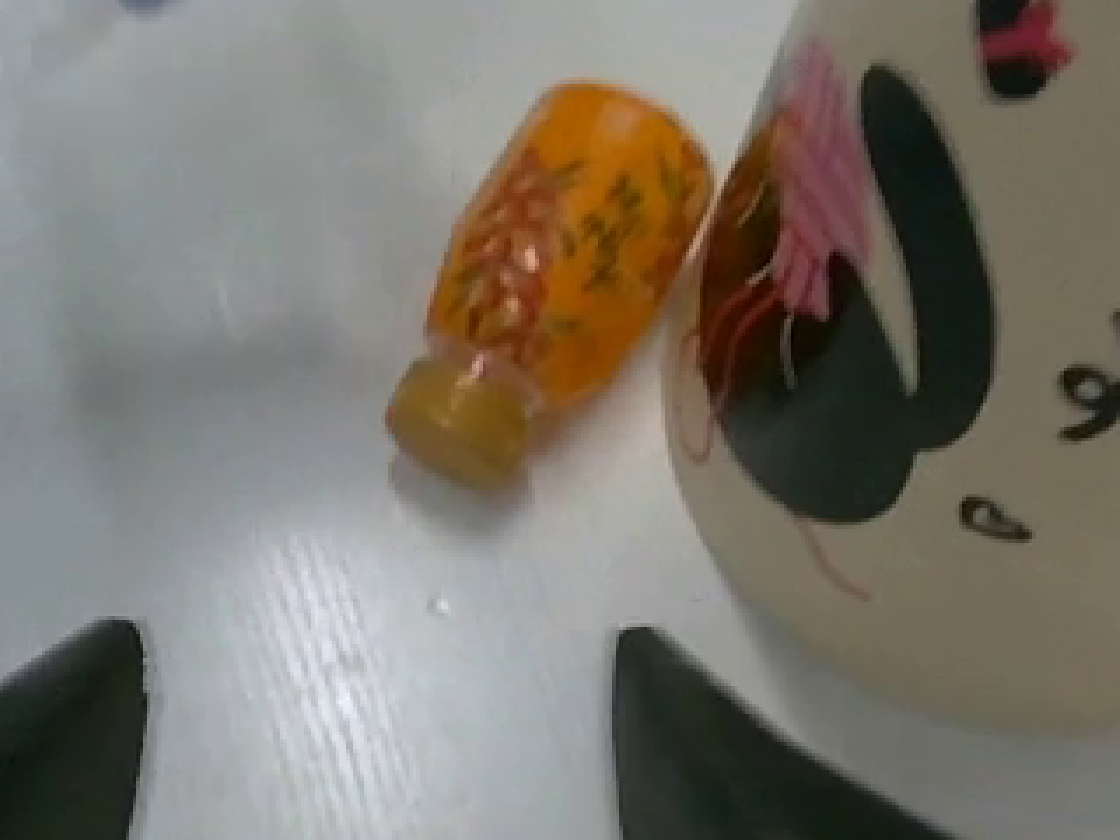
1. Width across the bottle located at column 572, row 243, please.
About 0.061 m.
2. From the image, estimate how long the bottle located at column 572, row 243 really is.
About 0.120 m.
